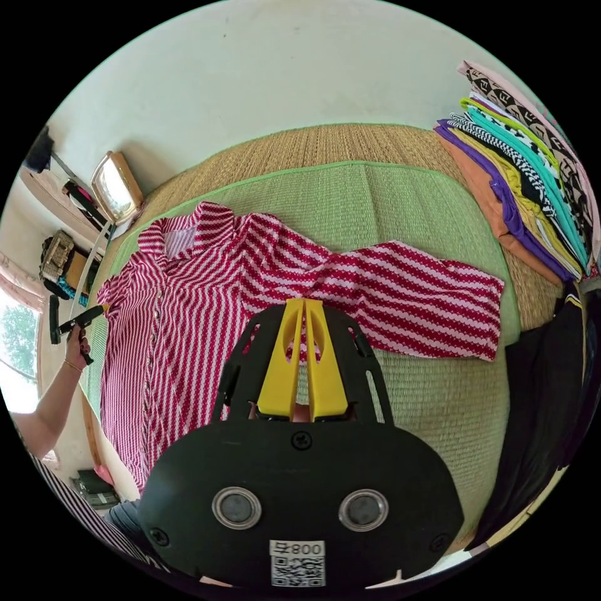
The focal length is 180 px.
- Length of the straight line joining the surface at x=417, y=351 and the surface at x=426, y=230?
A: 0.142 m B: 0.562 m C: 0.283 m
- A
- How far back from the lens is the surface at x=417, y=351?
A: 0.188 m B: 0.131 m C: 0.063 m D: 0.091 m
- B
- Depth reading at the surface at x=395, y=188?
A: 0.365 m B: 0.196 m
- B
- Give me the range from the camera to the surface at x=400, y=253.
A: 0.238 m B: 0.154 m C: 0.368 m
- B
- Between the surface at x=426, y=230 and the surface at x=397, y=320, which is at greater depth?
A: the surface at x=397, y=320 B: the surface at x=426, y=230
- B
- From this vantage point, how far off is the surface at x=312, y=253?
A: 0.125 m B: 0.285 m C: 0.189 m D: 0.430 m
- C
